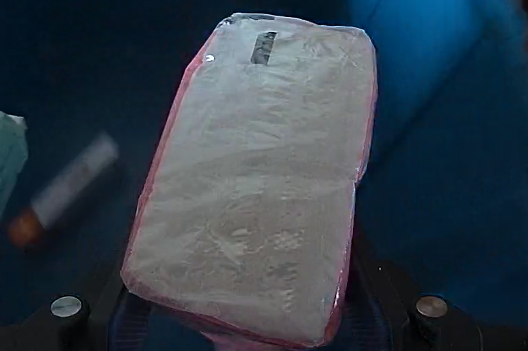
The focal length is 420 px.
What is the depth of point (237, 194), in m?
0.087
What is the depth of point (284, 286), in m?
0.075
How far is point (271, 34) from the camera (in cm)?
11.5
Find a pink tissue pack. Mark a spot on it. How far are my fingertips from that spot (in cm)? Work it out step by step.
Where the fingertips would meet: pixel (254, 230), depth ≈ 12.9 cm
Pink tissue pack: pixel (241, 235), depth ≈ 8.2 cm
Forward = object depth - fingertip depth = 8.2 - 12.9 = -4.7 cm
Right of the fingertips ≈ -0.3 cm
Down from the fingertips ≈ -1.2 cm
Total distance = sqrt(forward^2 + right^2 + down^2) = sqrt((-4.7)^2 + (-0.3)^2 + (-1.2)^2) = 4.9 cm
